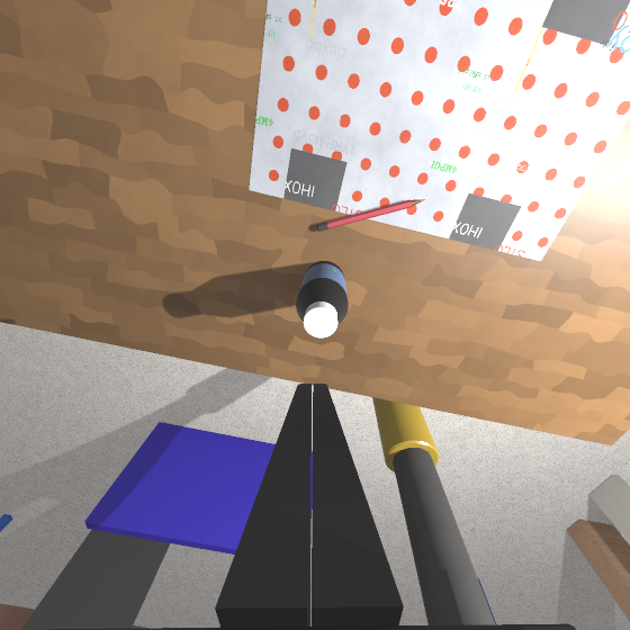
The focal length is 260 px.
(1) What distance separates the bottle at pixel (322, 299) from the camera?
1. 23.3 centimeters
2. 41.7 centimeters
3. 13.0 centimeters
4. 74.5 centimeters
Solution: 1
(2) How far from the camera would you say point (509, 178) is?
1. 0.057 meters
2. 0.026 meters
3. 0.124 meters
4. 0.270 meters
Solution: 4
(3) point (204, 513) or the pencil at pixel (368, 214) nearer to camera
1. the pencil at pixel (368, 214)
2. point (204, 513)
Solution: 1
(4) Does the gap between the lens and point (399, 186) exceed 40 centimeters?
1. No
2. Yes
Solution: 1
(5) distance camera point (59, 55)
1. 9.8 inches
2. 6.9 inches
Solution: 1
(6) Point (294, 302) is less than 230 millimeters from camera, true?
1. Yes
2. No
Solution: 2
